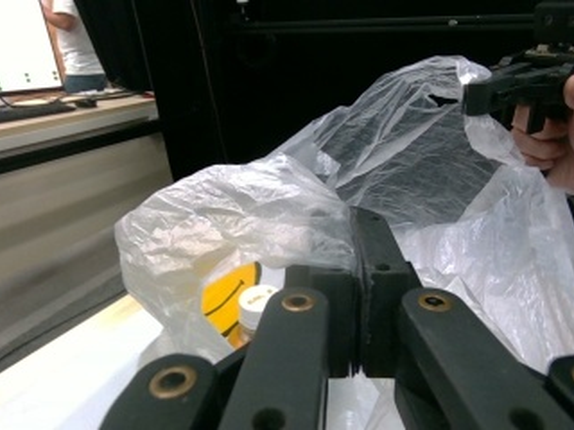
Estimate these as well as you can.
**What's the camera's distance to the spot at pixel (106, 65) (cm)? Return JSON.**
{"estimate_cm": 199.5}

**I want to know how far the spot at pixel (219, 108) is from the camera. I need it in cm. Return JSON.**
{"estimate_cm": 154.7}

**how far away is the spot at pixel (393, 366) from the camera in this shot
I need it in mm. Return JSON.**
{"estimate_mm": 80}

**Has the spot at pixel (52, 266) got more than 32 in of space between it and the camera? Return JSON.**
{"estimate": true}

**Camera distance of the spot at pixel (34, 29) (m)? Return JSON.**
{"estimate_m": 1.536}

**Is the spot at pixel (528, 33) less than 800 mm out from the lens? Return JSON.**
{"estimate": false}

